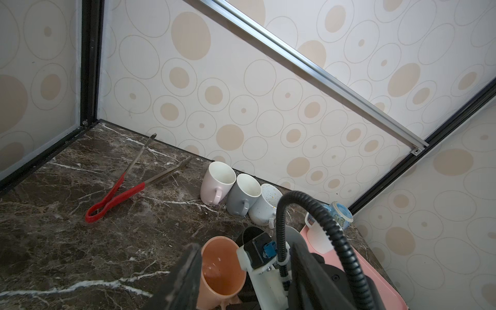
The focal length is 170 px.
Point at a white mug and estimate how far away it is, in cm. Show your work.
Location: (219, 187)
Endpoints: (203, 178), (229, 190)
Apparent span = √((229 - 203)² + (190 - 178)²) = 29 px
Physical span ≈ 7.3 cm
Distance = focal length × physical span / apparent span = 170 × 7.3 / 29 = 42.8 cm
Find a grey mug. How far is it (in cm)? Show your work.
Location: (240, 193)
Endpoints: (230, 189), (255, 202)
Apparent span = √((255 - 230)² + (202 - 189)²) = 28 px
Physical span ≈ 7.2 cm
Distance = focal length × physical span / apparent span = 170 × 7.2 / 28 = 43.7 cm
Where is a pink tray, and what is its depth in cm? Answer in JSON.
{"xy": [385, 289], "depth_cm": 59.2}
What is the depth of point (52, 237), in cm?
28.8
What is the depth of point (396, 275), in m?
0.708
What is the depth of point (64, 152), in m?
0.404
